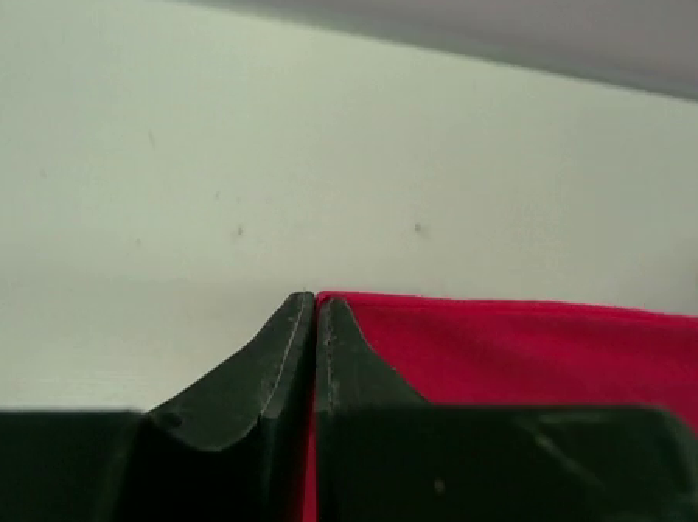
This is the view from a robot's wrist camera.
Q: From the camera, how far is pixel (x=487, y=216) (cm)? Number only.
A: 68.8
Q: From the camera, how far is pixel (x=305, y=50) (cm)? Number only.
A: 71.1
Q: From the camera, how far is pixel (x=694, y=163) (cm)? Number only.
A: 81.9
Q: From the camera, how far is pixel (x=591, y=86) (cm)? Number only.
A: 82.2
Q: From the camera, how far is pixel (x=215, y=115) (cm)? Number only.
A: 64.3
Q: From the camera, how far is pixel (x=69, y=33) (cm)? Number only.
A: 63.3
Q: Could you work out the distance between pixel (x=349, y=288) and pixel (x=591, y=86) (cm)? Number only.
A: 47.5
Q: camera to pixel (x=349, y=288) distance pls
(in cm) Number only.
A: 60.8
